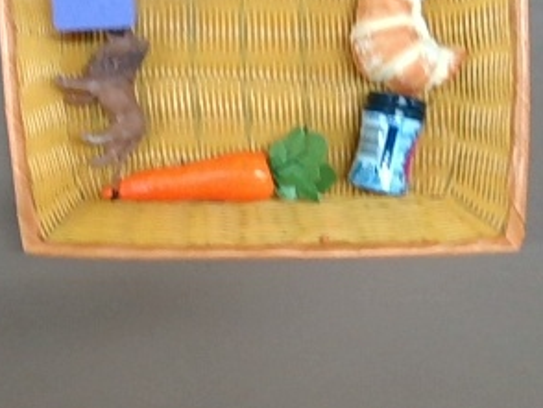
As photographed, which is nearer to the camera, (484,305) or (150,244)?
(150,244)

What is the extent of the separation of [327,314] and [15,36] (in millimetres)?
347

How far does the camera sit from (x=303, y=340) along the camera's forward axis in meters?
0.637

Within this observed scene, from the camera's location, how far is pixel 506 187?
1.893 feet

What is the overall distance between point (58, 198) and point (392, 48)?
0.950 ft

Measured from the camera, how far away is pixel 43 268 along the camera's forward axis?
0.611 m

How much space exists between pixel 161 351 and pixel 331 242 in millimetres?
186

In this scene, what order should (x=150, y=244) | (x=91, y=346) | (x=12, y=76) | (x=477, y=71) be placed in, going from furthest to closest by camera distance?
1. (x=91, y=346)
2. (x=477, y=71)
3. (x=150, y=244)
4. (x=12, y=76)

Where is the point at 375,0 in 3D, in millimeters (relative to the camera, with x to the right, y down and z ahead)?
(80, -158, 556)

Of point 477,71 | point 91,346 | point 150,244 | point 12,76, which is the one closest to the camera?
point 12,76

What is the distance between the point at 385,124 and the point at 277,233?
4.70 inches

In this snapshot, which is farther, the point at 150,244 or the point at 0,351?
the point at 0,351

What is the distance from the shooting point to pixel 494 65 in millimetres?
572

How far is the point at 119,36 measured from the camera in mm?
556

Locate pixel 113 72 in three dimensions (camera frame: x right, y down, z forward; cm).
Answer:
(-12.6, -10.4, 55.5)

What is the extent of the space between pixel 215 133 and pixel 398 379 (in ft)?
0.888

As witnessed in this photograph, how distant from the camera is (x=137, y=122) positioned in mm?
570

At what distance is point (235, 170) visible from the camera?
576 mm

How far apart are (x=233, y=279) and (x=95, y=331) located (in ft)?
0.427

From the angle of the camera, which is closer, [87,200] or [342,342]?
[87,200]

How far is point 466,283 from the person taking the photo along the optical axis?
0.638 metres

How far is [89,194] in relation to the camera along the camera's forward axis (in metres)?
0.592

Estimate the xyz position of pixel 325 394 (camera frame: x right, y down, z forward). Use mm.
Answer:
(47, 168, 646)
